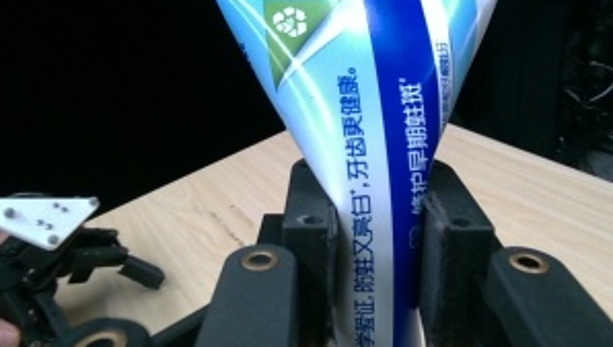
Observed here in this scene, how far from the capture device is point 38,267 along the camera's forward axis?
0.360 meters

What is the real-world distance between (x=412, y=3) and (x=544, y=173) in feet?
1.541

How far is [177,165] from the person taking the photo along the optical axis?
1.103m

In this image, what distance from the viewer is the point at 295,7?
80 mm

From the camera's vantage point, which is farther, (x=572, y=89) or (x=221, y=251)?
(x=572, y=89)

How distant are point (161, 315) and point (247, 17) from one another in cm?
39.5

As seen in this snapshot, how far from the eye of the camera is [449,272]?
0.243 feet

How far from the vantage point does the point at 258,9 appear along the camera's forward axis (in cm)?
8.0

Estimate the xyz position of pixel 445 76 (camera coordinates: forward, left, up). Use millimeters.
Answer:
(80, -25, 18)

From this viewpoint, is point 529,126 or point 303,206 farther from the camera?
point 529,126

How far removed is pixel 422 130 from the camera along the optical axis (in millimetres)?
81

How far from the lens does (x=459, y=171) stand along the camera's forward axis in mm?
513

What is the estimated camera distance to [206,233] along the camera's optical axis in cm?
51.0

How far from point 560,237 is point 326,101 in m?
0.401

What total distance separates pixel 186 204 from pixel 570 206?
1.416 ft

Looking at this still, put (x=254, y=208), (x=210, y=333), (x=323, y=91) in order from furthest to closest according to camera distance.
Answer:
1. (x=254, y=208)
2. (x=323, y=91)
3. (x=210, y=333)

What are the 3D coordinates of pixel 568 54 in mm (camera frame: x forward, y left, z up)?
(1275, -777, 354)

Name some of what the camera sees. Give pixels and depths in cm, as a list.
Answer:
- tube (373,95): 7.9 cm
